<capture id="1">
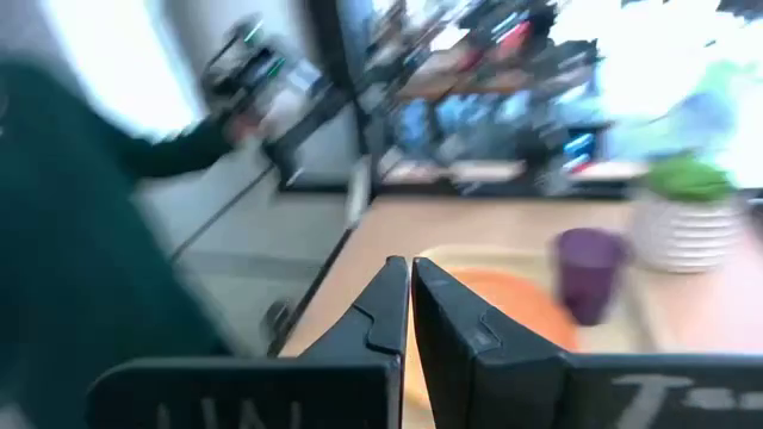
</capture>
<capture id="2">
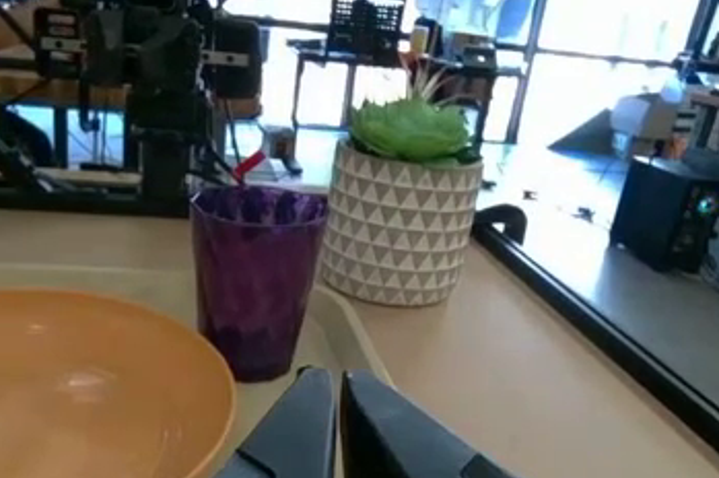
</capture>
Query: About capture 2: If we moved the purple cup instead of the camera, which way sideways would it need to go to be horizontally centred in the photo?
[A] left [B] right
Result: B
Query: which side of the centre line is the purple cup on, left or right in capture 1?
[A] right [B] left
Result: A
